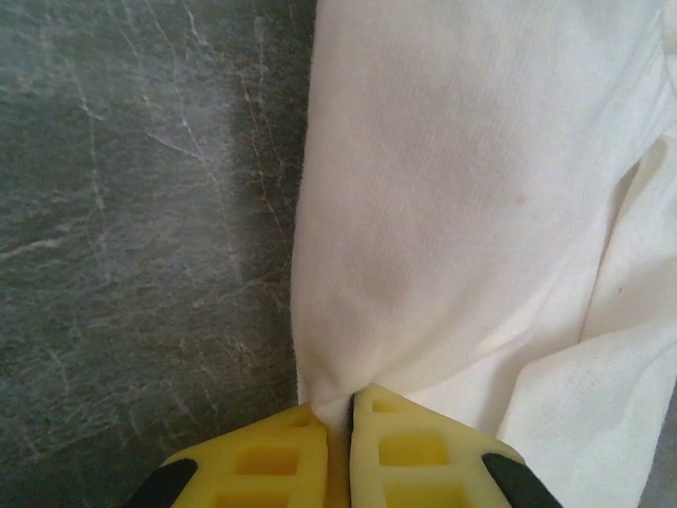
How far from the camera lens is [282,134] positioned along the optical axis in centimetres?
8.2

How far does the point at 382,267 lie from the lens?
0.250 ft

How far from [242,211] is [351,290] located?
0.085ft

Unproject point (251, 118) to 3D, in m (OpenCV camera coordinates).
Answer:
(-0.015, -0.026, 0.078)

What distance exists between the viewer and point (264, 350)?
88 millimetres

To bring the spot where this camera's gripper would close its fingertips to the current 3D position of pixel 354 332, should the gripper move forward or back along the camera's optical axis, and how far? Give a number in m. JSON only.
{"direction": "back", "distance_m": 0.017}

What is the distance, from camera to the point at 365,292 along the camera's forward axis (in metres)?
0.076

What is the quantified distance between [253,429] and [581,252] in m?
0.117

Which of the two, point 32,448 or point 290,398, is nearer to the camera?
point 32,448

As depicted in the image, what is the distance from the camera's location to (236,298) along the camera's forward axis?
0.083 metres

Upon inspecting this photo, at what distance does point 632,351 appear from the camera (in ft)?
0.485

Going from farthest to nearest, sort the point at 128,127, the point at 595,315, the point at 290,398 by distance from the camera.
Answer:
the point at 595,315 > the point at 290,398 > the point at 128,127

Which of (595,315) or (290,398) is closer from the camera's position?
(290,398)

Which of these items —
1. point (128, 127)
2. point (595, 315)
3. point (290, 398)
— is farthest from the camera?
point (595, 315)

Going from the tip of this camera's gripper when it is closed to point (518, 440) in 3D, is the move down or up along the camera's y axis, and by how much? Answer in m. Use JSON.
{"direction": "down", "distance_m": 0.025}

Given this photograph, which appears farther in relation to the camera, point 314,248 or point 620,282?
point 620,282

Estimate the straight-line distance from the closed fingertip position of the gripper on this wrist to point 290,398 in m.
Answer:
0.011

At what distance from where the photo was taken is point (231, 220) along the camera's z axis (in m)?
0.079

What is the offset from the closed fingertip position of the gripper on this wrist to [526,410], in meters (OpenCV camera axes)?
(0.059, 0.014, 0.036)

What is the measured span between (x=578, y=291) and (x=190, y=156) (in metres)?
0.127

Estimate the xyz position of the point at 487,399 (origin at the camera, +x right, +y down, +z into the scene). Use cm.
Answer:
(4.4, 4.1, 11.9)

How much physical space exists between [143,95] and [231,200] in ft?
0.074

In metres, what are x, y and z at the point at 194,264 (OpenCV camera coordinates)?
(-0.026, 0.002, 0.077)

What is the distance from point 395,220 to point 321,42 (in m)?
0.032

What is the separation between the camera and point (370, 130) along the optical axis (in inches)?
2.71

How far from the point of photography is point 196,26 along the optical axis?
70mm
